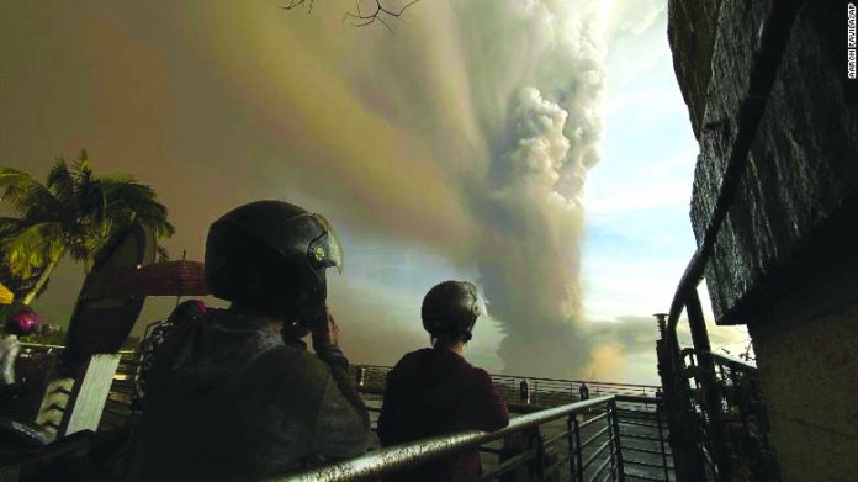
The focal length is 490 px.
the wooden post near (89,395) z distance from camera (feet): 13.9
measured depth of the spot at (0,344) (feet): 14.3
the spot at (244,255) range from camera (feet): 5.5
the spot at (89,411) depth (from camera) (feet): 14.0
distance from camera to the spot at (238,232) (feet): 5.6
the wooden post near (89,395) distance from the spot at (89,411) (feet): 0.5
the spot at (0,344) to the spot at (244,255) straight line (feet): 14.0
